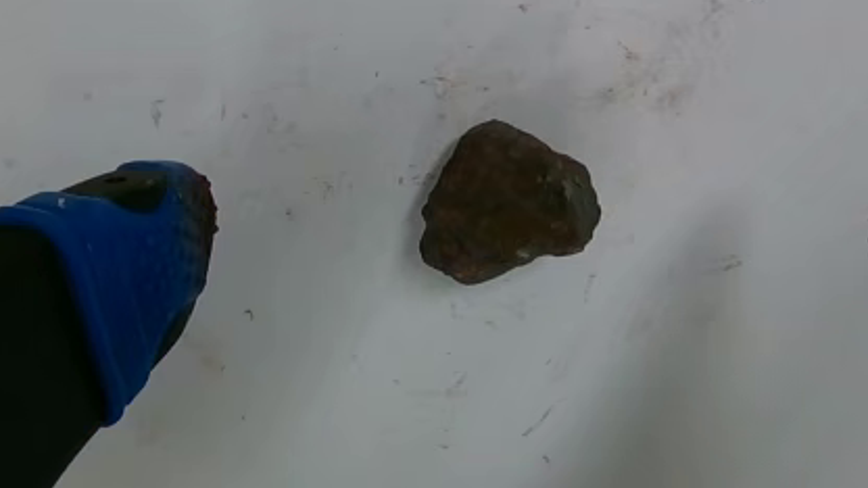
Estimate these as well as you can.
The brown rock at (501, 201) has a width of 1 inch.
